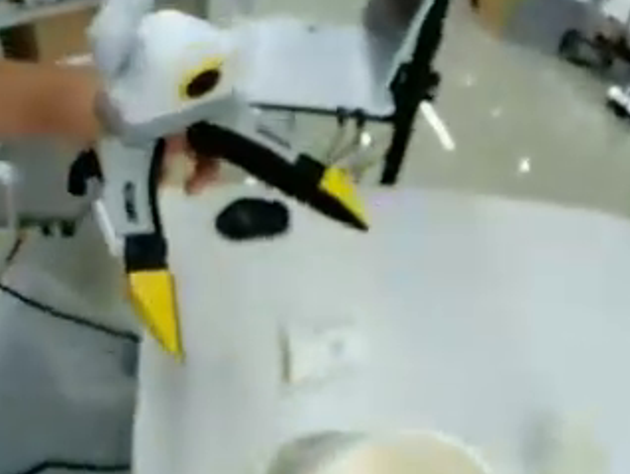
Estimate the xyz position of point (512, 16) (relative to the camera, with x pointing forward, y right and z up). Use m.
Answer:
(4.104, 2.353, 2.707)

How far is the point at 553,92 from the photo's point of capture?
342.6cm

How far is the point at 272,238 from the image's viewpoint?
1.854ft

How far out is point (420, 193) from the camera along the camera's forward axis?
0.678 metres

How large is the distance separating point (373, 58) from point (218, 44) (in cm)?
42.4

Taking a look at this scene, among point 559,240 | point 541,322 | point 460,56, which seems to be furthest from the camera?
point 460,56

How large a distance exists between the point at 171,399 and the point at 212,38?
352 mm

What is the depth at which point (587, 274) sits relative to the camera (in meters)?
0.634

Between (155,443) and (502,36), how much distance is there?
530.3cm

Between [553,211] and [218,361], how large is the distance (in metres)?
0.673

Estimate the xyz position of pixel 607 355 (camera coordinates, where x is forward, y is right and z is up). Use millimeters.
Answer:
(525, 465, -153)

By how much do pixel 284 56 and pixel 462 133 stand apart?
218.5 centimetres

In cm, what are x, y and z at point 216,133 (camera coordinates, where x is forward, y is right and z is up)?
(26.4, -6.1, 6.9)

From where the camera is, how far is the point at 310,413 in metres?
0.411

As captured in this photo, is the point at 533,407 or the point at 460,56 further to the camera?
the point at 460,56

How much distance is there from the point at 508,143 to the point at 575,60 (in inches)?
132.40

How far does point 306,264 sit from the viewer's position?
0.543 metres

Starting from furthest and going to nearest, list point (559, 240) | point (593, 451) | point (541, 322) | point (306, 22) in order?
point (306, 22) → point (559, 240) → point (541, 322) → point (593, 451)

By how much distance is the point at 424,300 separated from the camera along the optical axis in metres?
0.534

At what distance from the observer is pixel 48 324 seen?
334mm

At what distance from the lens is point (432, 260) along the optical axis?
0.583 metres

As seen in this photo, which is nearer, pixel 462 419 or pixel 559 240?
pixel 462 419

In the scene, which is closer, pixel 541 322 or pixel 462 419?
pixel 462 419
